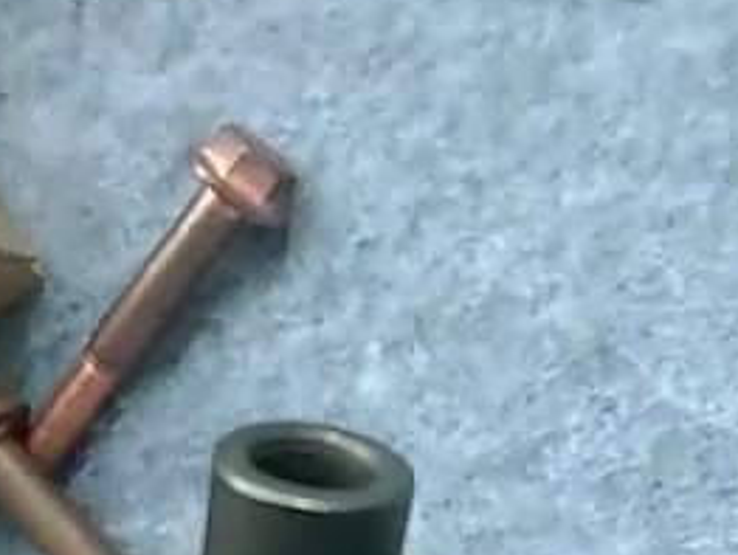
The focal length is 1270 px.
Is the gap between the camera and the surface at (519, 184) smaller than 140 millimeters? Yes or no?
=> No
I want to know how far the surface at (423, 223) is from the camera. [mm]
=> 213 millimeters
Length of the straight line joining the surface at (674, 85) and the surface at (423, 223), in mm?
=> 45 millimeters
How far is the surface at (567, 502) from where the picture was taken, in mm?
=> 199 millimeters
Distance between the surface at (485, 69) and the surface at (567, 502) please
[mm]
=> 72 millimeters
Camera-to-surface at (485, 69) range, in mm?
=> 213 millimeters
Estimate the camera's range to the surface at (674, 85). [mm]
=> 203 millimeters
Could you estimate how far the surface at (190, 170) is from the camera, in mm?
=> 228 millimeters
